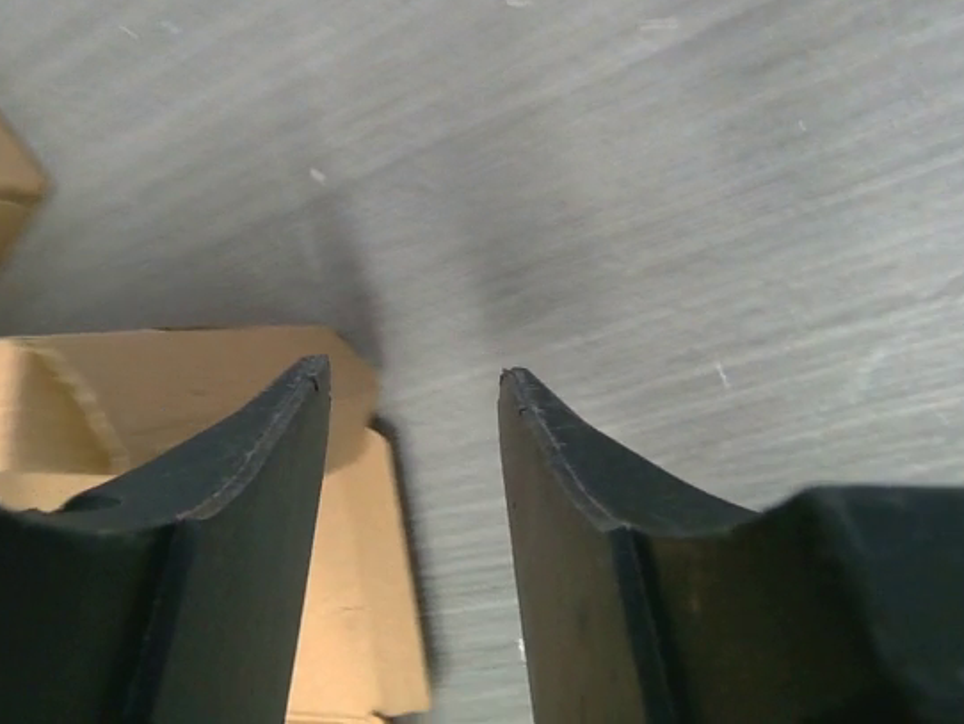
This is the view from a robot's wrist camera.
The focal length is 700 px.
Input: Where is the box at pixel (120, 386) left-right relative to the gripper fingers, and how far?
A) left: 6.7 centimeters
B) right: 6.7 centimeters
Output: A) left: 6.7 centimeters
